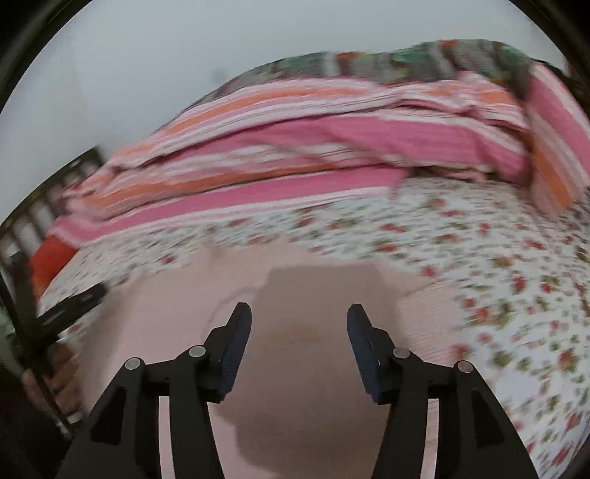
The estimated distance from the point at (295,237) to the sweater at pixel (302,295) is 114 millimeters.
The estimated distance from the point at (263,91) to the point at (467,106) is 399 millimeters.
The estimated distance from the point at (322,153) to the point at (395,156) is 130 millimeters.
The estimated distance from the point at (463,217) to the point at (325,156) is 252 millimeters.
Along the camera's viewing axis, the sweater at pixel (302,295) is 217 millimeters out.
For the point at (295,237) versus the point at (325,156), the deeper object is the point at (325,156).
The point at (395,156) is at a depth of 342 millimeters.
